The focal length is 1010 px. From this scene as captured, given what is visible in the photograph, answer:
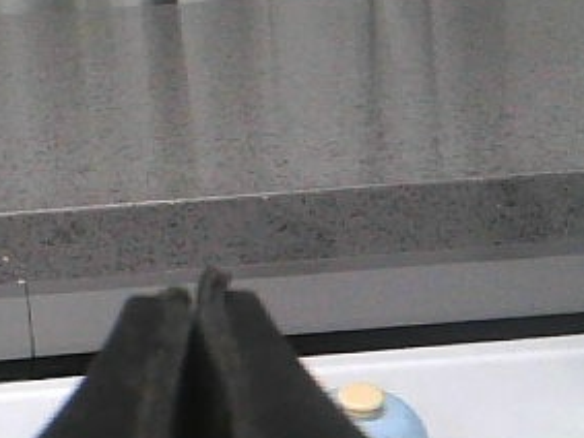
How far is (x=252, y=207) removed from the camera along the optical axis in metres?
0.517

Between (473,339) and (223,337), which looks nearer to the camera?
(223,337)

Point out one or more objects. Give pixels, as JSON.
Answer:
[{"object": "bell", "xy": [391, 432]}]

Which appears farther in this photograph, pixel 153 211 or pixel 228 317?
pixel 153 211

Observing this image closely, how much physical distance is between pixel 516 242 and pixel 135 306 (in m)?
0.458

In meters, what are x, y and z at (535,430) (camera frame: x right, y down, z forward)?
(0.110, 0.095, 0.493)

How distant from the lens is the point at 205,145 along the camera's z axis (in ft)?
1.955

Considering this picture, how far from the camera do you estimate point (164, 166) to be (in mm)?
562

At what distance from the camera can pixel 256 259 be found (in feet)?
1.731

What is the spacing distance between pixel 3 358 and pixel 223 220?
0.449 feet

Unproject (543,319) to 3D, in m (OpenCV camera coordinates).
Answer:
(0.132, 0.052, 0.565)

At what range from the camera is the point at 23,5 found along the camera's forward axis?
1049mm

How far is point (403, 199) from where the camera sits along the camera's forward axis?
0.527m

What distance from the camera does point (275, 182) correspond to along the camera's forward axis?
53.2 cm

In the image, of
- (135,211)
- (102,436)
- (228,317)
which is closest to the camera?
(102,436)

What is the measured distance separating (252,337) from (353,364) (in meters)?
0.455

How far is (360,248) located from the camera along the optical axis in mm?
534

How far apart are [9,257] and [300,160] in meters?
0.166
